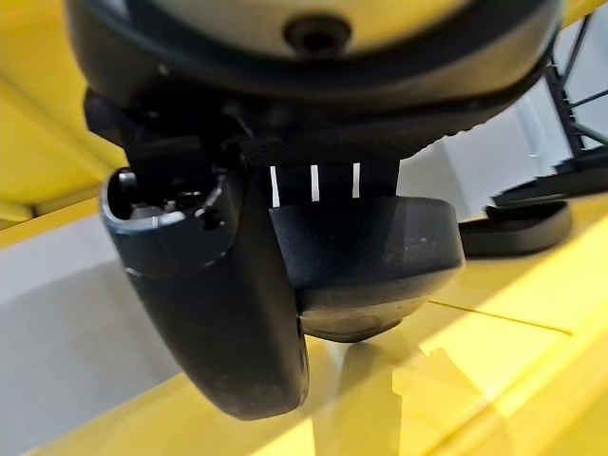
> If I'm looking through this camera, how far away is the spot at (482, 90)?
5.5 cm
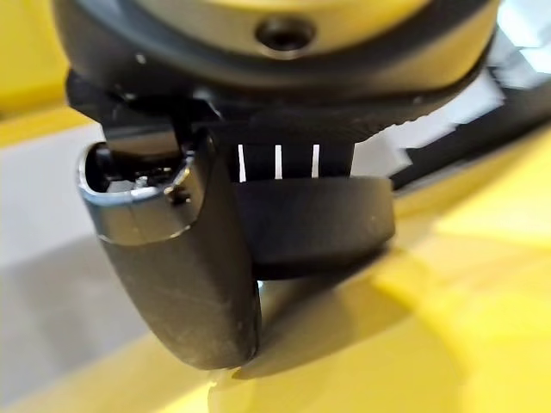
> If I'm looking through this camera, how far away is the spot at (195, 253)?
6.4 cm
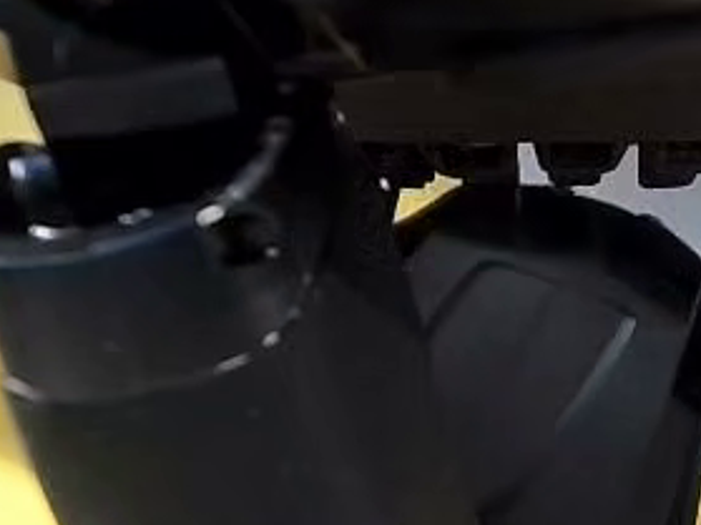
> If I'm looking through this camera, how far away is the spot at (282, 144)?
6.3 cm
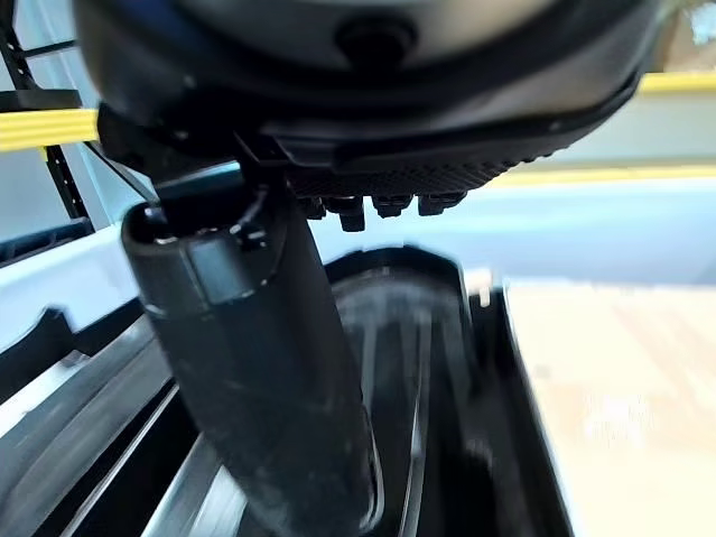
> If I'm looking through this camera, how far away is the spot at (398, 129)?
5.4 cm
